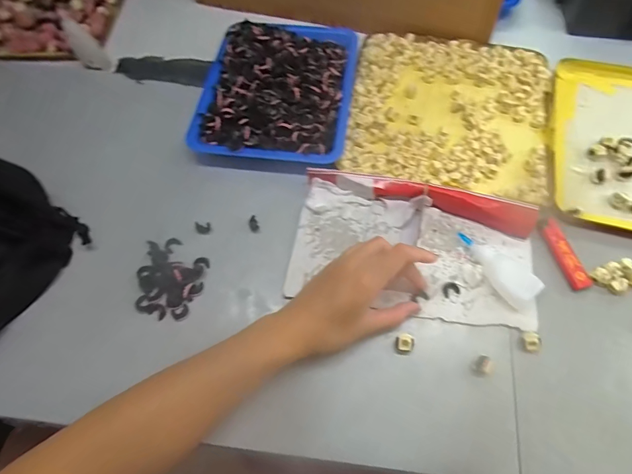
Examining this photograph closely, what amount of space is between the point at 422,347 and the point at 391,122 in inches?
10.27

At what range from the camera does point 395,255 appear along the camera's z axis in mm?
302

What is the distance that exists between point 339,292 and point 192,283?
149 mm

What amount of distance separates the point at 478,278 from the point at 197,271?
0.888ft

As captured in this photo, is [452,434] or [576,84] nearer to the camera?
[452,434]

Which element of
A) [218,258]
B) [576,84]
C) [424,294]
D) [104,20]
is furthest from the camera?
[104,20]

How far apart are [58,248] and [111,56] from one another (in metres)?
0.32

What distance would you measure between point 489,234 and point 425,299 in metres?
0.10

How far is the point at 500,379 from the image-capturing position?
0.32m

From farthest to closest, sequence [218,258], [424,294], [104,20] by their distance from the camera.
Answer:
[104,20]
[218,258]
[424,294]

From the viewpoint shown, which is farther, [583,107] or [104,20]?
[104,20]

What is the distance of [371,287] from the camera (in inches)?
11.87

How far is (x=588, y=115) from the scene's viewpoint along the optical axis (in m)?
0.42

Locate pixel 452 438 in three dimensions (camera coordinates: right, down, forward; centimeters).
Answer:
(11.6, 17.0, 30.5)

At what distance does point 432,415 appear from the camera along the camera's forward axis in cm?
31.4

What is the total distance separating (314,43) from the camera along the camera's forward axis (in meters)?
0.48

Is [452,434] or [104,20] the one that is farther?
[104,20]

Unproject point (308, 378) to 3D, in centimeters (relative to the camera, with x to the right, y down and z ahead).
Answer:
(-0.5, 11.9, 31.5)

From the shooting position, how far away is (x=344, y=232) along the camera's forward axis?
1.264 feet

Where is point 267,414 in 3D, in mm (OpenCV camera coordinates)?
(-38, 143, 307)

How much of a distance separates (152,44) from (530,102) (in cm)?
55.8

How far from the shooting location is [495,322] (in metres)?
0.33

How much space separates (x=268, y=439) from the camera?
12.12 inches
